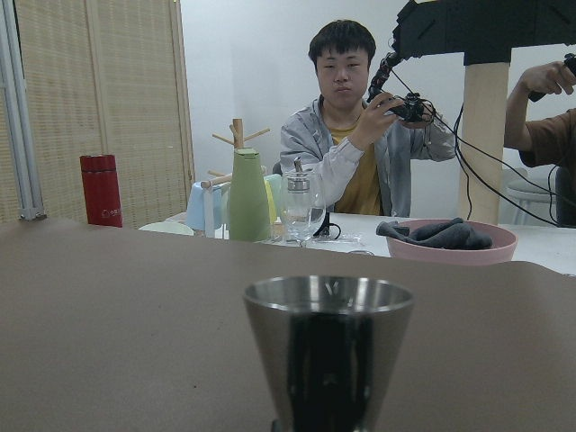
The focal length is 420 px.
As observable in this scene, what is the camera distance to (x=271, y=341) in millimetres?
126

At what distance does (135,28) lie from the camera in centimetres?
167.4

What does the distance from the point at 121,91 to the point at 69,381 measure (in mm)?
1571

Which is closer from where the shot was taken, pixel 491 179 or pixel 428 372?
pixel 428 372

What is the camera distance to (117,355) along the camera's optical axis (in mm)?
326

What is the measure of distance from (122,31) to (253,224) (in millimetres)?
1333

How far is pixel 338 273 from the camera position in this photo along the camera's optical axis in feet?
1.592

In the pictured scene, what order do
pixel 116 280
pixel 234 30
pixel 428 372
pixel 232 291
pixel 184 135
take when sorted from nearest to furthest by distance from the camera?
pixel 428 372 → pixel 232 291 → pixel 116 280 → pixel 184 135 → pixel 234 30

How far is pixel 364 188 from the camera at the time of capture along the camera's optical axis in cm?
127.4

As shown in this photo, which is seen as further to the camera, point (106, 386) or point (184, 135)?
point (184, 135)

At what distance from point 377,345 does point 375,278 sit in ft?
1.187

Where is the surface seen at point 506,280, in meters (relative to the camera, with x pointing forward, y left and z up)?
(0.446, -0.232, -0.066)

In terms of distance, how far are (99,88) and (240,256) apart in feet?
4.266

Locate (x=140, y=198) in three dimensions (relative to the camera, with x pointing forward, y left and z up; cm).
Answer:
(178.2, 62.7, 8.5)

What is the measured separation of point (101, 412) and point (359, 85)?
1128 millimetres

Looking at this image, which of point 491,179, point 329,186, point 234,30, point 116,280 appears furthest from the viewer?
point 234,30

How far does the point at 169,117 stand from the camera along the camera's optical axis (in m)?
1.881

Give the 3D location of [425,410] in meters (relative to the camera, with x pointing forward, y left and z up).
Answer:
(0.253, -0.083, -0.117)

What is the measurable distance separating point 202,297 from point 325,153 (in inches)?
35.74

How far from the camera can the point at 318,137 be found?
4.285ft

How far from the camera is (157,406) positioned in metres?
0.265

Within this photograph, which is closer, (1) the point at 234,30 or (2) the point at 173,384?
(2) the point at 173,384

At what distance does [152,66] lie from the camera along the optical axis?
1.767 m
